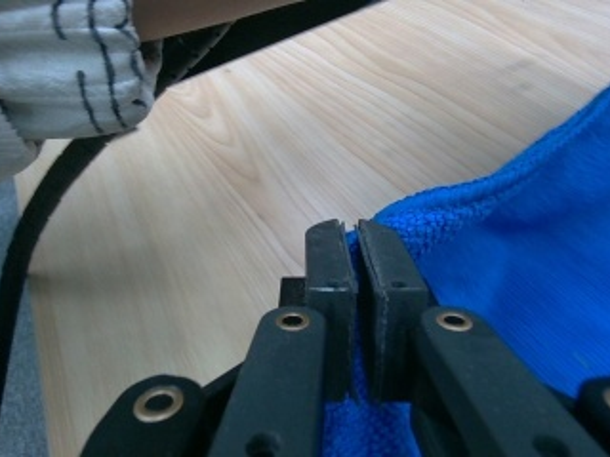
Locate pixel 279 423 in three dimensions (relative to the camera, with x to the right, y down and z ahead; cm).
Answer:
(-0.3, 2.3, 4.9)

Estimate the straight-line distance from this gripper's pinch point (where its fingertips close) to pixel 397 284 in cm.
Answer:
3.7

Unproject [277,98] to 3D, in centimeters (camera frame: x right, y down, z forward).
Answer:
(-1.9, -9.1, 28.8)

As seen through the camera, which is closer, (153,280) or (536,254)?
(536,254)

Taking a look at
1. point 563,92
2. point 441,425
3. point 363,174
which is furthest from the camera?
point 563,92

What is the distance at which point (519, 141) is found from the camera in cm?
22.4

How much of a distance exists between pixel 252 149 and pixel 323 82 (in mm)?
80

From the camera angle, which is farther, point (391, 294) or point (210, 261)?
point (210, 261)

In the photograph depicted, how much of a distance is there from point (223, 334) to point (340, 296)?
113mm

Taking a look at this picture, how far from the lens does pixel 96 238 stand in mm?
225

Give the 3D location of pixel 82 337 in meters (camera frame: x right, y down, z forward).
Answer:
(-0.099, 0.049, 0.185)

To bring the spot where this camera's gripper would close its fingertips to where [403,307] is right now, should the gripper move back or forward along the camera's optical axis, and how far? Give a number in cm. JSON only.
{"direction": "back", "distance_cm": 3.8}

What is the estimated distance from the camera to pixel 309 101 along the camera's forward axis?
0.28 meters

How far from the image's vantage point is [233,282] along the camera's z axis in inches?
7.58

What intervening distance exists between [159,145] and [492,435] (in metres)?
0.27

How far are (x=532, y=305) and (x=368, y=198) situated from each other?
0.09m

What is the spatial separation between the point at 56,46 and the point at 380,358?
0.11m

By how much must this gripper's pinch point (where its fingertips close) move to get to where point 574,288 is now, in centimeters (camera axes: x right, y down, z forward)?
(8.9, 1.6, 3.9)

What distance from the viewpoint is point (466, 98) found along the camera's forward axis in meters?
0.26

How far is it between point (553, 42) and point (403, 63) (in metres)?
0.10

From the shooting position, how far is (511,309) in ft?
0.49

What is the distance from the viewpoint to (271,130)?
26.5cm

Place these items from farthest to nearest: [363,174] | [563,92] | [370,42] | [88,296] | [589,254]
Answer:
1. [370,42]
2. [563,92]
3. [363,174]
4. [88,296]
5. [589,254]

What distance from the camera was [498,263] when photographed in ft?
0.54

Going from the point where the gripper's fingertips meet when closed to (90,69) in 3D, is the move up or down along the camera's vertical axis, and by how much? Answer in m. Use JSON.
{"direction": "up", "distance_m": 0.050}

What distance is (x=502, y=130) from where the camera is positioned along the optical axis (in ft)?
0.76

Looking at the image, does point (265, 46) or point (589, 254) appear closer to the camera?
point (589, 254)
